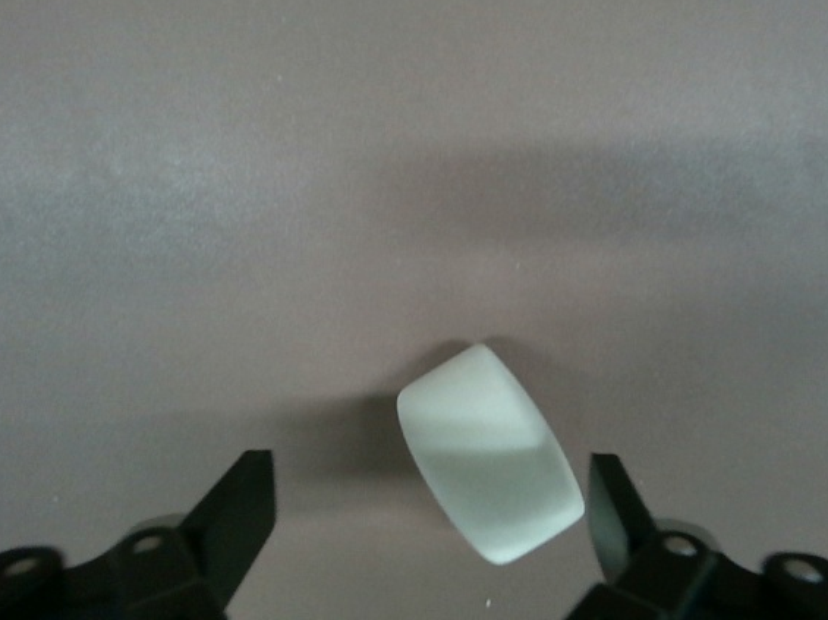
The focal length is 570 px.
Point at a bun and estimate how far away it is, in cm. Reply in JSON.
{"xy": [487, 456], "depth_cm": 15.1}
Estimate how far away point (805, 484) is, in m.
0.20
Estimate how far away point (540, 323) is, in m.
0.18
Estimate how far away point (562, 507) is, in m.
0.15
